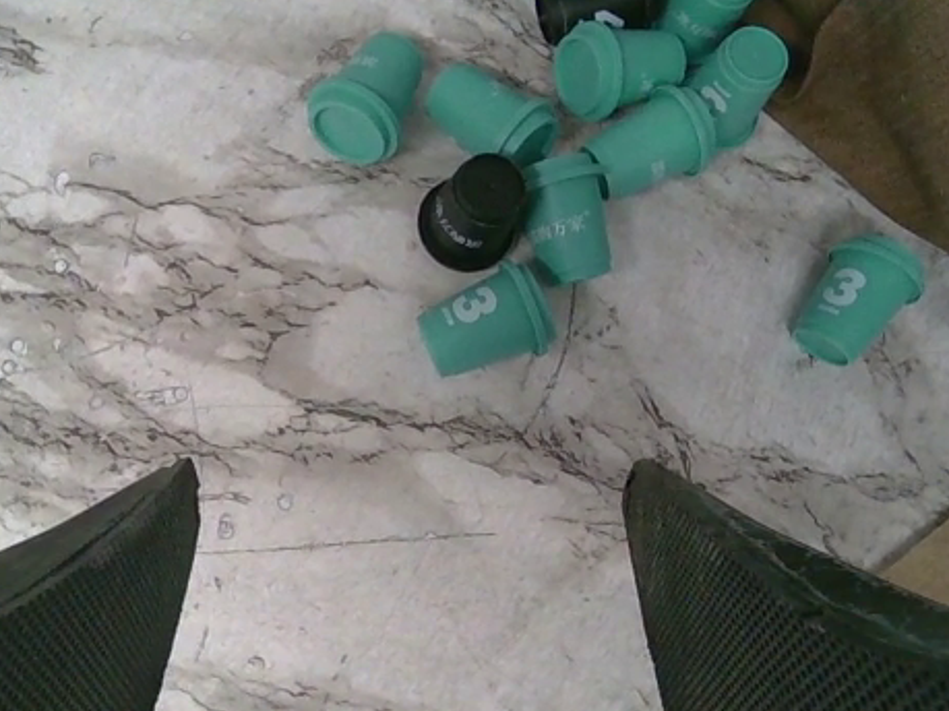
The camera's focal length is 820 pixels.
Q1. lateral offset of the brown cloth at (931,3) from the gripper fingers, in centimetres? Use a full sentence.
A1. I need to move sideways to line up with the brown cloth at (931,3), and the move is 17 centimetres right.

